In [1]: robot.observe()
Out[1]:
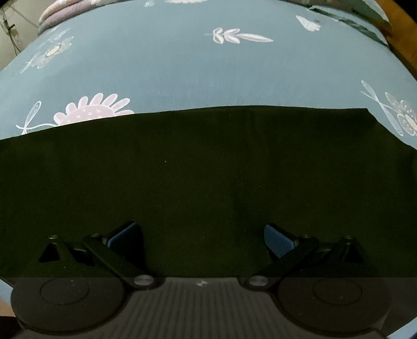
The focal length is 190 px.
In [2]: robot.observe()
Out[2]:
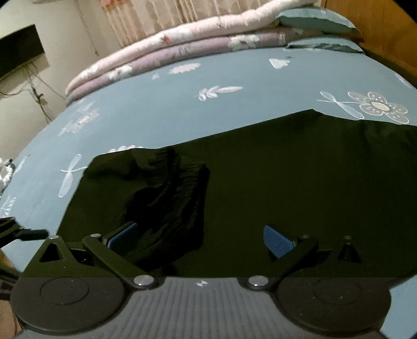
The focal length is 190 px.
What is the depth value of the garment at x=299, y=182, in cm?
19.5
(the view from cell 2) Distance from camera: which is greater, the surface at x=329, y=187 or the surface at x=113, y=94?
surface at x=113, y=94
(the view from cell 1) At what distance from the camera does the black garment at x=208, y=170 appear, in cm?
15.8
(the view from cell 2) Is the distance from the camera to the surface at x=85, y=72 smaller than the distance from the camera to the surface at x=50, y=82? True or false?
True.
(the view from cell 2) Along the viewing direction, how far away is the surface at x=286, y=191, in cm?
19.3
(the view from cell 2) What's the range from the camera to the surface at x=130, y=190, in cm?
26.2
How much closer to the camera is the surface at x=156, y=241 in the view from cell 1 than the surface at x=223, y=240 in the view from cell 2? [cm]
4.1
